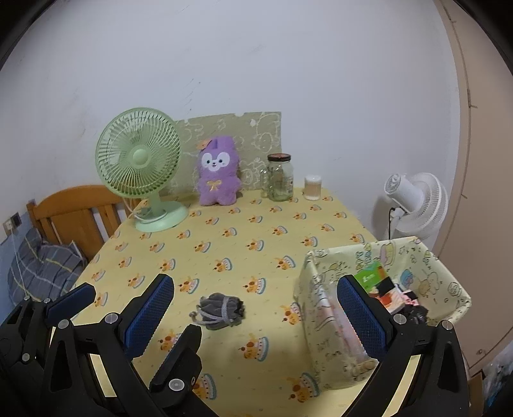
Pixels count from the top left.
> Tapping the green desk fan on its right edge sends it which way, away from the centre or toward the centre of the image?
away from the centre
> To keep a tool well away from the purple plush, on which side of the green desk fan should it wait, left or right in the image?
left
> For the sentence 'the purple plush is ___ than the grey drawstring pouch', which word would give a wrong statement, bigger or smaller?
smaller
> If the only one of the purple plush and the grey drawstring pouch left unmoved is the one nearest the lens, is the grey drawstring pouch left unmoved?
yes
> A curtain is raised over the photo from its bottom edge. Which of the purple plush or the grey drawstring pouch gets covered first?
the grey drawstring pouch
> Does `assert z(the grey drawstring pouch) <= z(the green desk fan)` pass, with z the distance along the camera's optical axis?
yes
